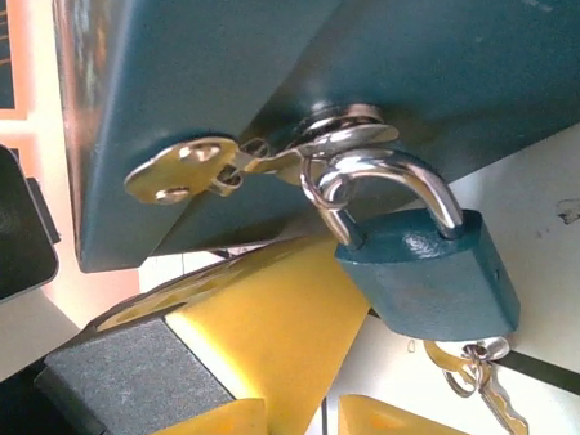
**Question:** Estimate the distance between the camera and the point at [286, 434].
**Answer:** 8.9 centimetres

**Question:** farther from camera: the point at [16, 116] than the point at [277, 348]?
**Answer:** yep

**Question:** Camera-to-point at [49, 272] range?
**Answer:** 14.7 centimetres

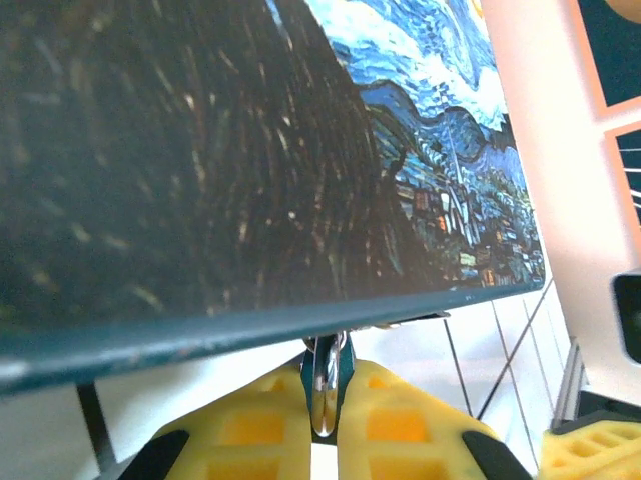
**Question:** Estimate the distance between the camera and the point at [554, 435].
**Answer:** 14.7 centimetres

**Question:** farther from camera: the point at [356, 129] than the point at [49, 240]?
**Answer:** yep

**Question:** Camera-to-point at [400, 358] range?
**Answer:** 19.7 centimetres

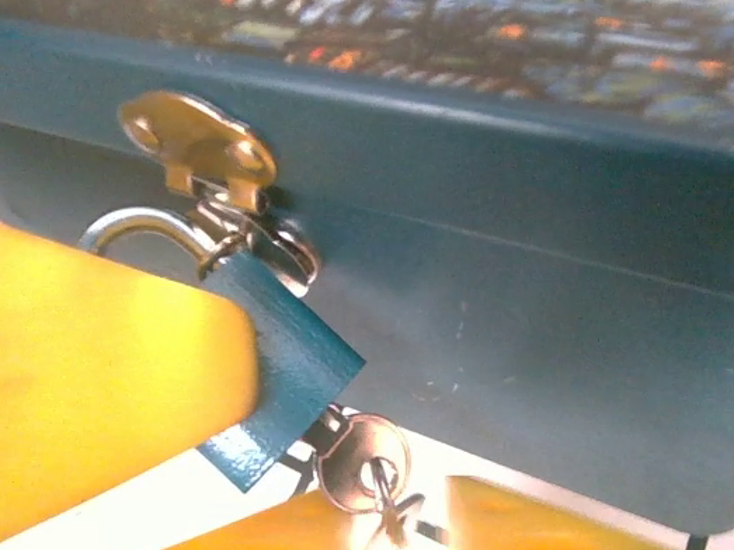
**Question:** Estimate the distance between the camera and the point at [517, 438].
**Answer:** 12.2 centimetres

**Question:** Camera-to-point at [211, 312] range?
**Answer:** 7.1 centimetres

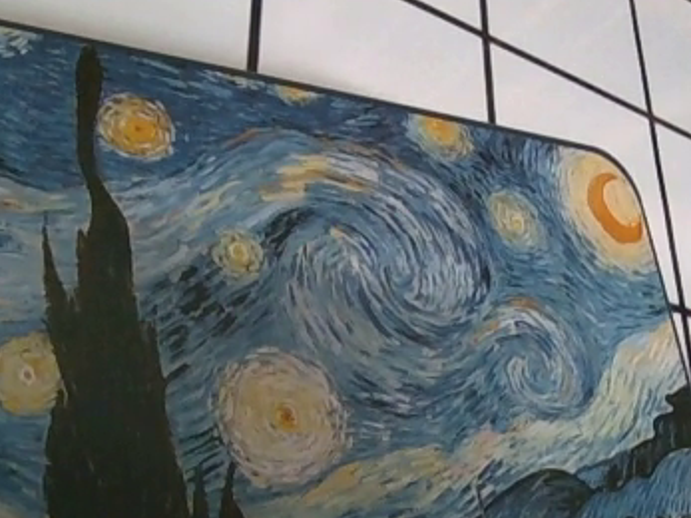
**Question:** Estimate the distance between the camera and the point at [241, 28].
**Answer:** 26.4 centimetres

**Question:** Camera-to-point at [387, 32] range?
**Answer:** 30.0 centimetres

